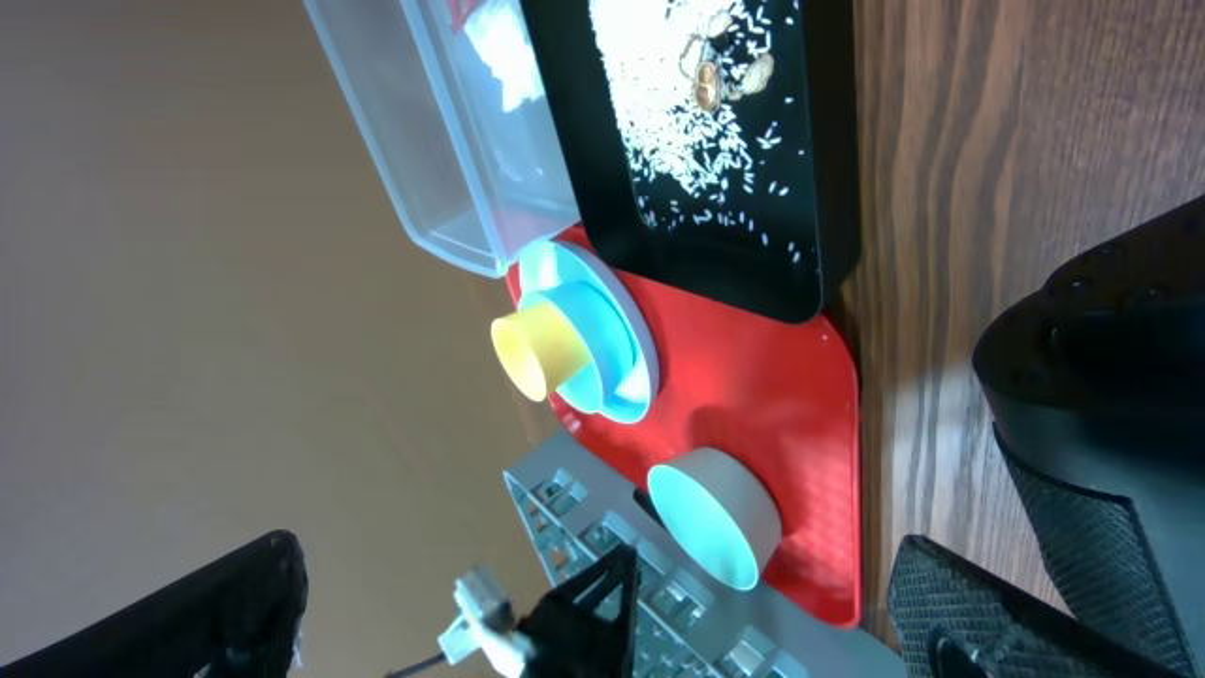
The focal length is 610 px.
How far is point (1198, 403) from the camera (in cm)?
7.6
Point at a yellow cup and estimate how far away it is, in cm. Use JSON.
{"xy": [541, 349], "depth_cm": 48.1}
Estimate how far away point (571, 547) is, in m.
0.649
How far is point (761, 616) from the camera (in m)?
0.500
